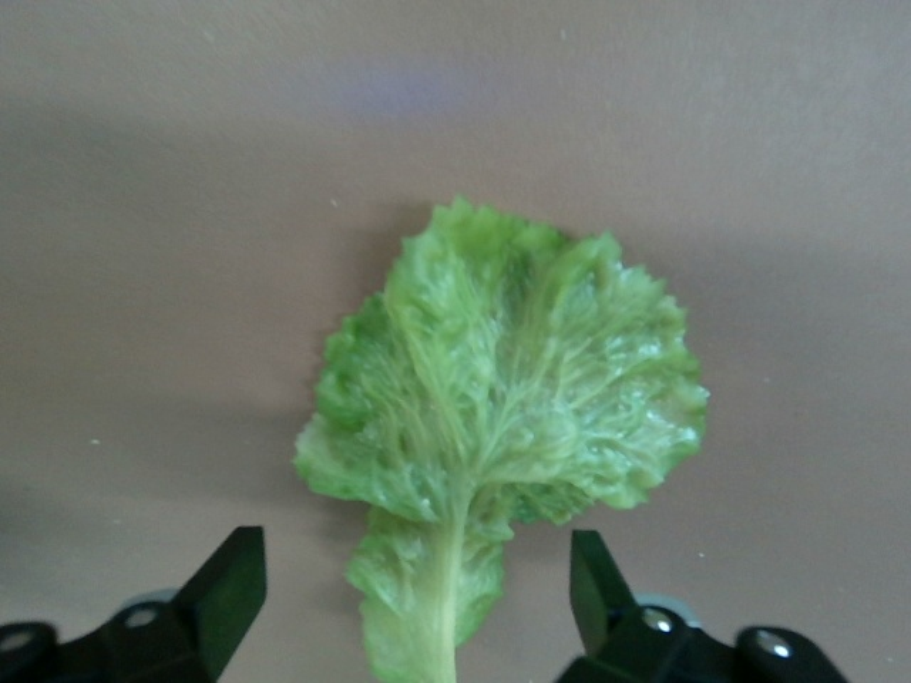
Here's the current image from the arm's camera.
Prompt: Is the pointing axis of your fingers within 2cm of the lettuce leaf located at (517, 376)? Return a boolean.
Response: False

